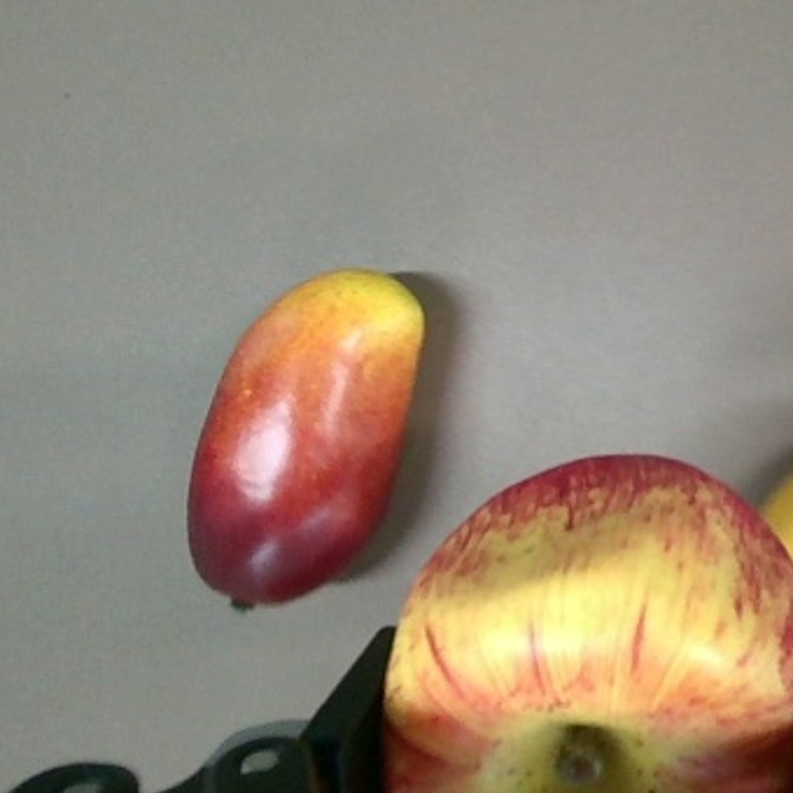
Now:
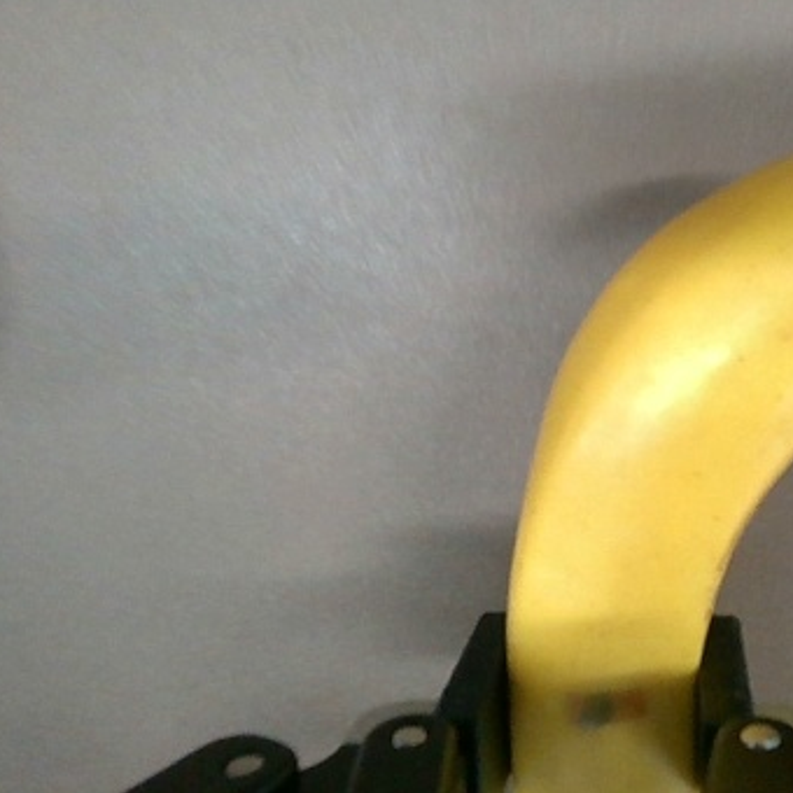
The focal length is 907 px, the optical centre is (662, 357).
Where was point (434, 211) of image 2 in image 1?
[707, 444]
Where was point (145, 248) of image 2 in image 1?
[553, 451]
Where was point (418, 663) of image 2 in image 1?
hidden
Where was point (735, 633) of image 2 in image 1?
on the gripper
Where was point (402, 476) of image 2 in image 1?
hidden
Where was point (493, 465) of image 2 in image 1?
hidden
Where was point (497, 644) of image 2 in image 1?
on the gripper
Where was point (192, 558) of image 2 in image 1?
hidden
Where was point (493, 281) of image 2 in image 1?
[734, 484]
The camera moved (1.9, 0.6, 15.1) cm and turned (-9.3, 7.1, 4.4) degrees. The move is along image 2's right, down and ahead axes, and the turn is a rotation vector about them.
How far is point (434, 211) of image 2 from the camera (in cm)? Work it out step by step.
In image 1: (707, 444)
Lens distortion: small
With the camera's turn undone = (707, 444) rotated by (9.3, -7.1, -4.4) degrees = (595, 297)
Shift in x = 595 - 434 = 161 px
Pixels from centre = 595 - 662 = -67 px
Depth = (focal length * move right - pixels from centre * move ahead) / shift = (907 * 1.9 - (-67) * 15.1) / 161 = (1723.3 - (-1011.7)) / 161 = 2735 / 161 = 17.0 cm
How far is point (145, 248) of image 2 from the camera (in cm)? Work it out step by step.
In image 1: (553, 451)
Lens distortion: small
With the camera's turn undone = (553, 451) rotated by (9.3, -7.1, -4.4) degrees = (439, 316)
Shift in x = 439 - 145 = 294 px
Pixels from centre = 439 - 662 = -223 px
Depth = (focal length * move right - pixels from centre * move ahead) / shift = (907 * 1.9 - (-223) * 15.1) / 294 = (1723.3 - (-3367.3)) / 294 = 5090.6 / 294 = 17.3 cm
